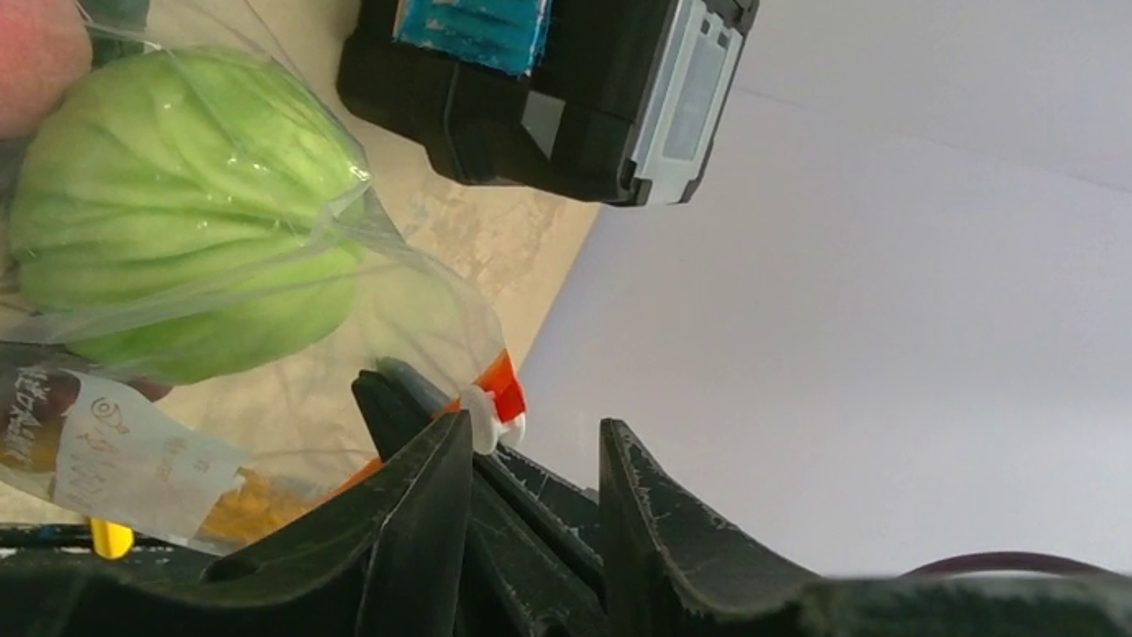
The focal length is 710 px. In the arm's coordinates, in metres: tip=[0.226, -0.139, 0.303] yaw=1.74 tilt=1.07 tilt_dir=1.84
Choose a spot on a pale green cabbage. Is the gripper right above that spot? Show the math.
Pale green cabbage: pixel (191, 158)
Spot straight below the gripper: (239, 288)
Offset right in the image ≈ 0.011 m (measured in the arm's xy plane; from this camera angle, the point appears left of the landing spot)
Offset up in the image ≈ 0.027 m
Image right, in the arm's axes = (cos(yaw), sin(yaw)) = (cos(1.74), sin(1.74)) = (-0.168, 0.986)
Image up, in the arm's axes = (-sin(yaw), cos(yaw)) = (-0.986, -0.168)
Move = offset right * image right + offset up * image up = 0.011 * (-0.168, 0.986) + 0.027 * (-0.986, -0.168) = (-0.028, 0.006) m
Target = tip + move = (0.226, -0.139) + (-0.028, 0.006) = (0.198, -0.133) m
Length of the move = sqrt((-0.028)^2 + 0.006^2) = 0.029 m
Lined up (within 0.02 m)? 0.029 >= 0.02, so no
